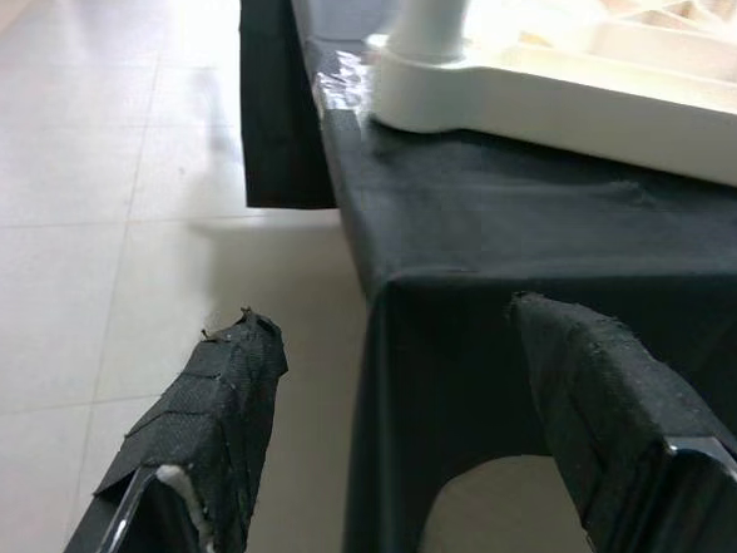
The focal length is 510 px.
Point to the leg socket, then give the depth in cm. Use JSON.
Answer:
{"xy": [428, 64], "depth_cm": 24.7}

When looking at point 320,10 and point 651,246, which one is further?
point 320,10

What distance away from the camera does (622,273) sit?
0.192 metres

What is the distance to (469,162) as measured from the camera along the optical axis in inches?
9.68

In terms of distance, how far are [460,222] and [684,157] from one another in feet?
0.422

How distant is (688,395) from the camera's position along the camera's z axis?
6.8 cm

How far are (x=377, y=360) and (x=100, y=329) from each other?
0.982 metres

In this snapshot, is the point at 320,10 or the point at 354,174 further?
the point at 320,10

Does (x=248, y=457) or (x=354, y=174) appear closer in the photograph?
(x=248, y=457)

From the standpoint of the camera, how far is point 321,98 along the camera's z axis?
293 millimetres

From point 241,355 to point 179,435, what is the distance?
0.065 feet

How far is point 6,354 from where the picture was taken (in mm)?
939

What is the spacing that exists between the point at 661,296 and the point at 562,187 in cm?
6.8

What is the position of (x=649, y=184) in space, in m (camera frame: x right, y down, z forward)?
(0.138, -0.045, 0.249)

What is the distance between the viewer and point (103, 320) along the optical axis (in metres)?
1.022

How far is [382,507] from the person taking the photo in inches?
7.40

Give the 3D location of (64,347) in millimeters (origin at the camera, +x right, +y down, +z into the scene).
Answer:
(-574, 135, 963)

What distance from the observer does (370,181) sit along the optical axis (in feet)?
0.736
